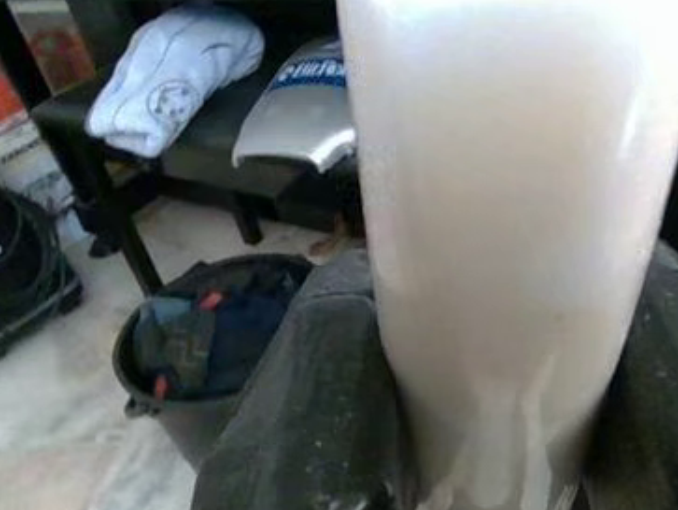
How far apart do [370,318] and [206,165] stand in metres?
0.97

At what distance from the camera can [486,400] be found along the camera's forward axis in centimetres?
6.4

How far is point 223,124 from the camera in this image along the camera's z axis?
0.99m

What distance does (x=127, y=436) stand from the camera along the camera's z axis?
49.13 inches

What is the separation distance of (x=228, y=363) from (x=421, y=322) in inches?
34.51

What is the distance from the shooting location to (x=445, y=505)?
7.7 centimetres

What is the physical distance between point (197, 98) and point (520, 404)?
1.00 meters

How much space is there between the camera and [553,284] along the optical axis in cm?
5.6

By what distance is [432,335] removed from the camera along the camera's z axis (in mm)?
61

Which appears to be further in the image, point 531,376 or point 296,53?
point 296,53

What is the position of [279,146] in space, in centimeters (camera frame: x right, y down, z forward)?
(-6.4, -12.0, 85.2)

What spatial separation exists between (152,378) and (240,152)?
0.31m

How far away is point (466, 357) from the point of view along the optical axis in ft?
0.20

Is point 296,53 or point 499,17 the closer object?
point 499,17

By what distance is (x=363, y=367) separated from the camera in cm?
6.5

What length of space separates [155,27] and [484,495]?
1.09 metres

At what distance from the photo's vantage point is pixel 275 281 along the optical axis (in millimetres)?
1012

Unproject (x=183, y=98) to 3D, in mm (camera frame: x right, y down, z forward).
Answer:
(-198, -203, 1008)

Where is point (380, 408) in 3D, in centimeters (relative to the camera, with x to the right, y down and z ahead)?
(0.4, 1.3, 6.2)

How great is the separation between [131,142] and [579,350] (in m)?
1.02
